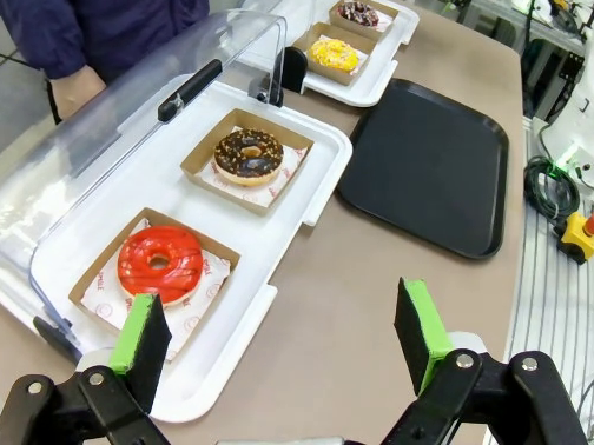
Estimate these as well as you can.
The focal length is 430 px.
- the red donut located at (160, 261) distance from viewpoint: 45.0 centimeters
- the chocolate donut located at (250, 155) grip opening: 9.0 centimeters
